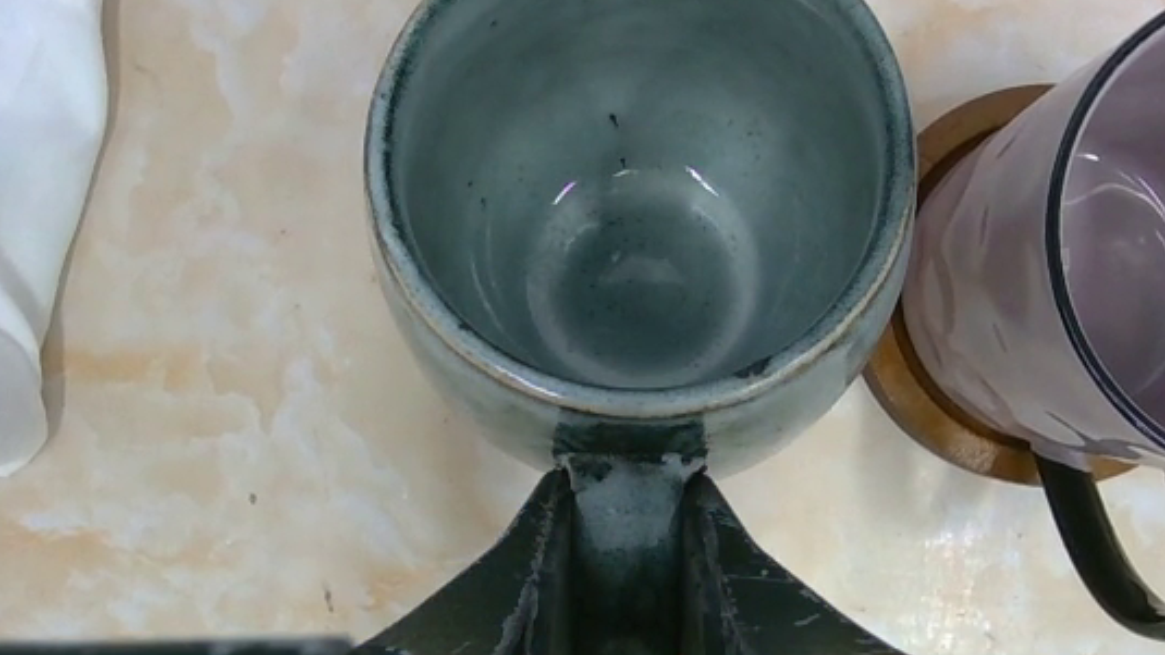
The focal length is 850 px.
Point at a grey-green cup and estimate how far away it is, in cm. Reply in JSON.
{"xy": [643, 157], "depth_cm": 17.4}
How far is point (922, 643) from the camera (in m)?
0.24
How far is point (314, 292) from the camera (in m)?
0.23
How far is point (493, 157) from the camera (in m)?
0.16
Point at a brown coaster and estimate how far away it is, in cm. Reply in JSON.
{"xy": [900, 381], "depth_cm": 22.8}
